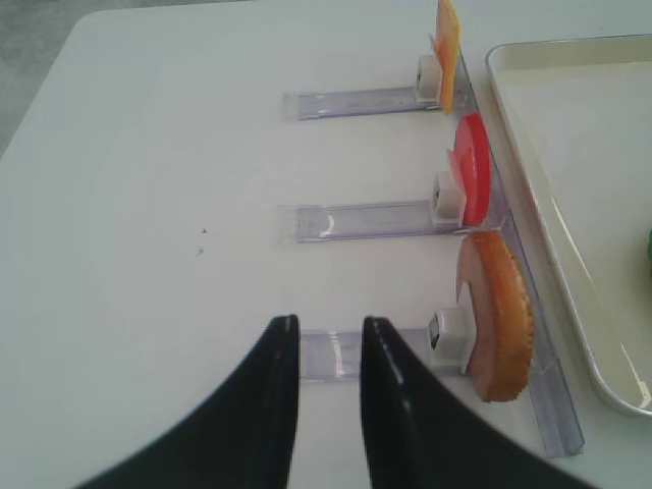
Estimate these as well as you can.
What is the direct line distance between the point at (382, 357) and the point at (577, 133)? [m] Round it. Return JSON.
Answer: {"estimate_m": 0.37}
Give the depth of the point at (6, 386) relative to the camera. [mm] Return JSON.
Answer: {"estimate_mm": 337}
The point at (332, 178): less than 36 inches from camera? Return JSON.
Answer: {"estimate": true}
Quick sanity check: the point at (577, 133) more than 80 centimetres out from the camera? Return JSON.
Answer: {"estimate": false}
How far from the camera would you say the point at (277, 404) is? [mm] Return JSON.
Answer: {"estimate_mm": 80}
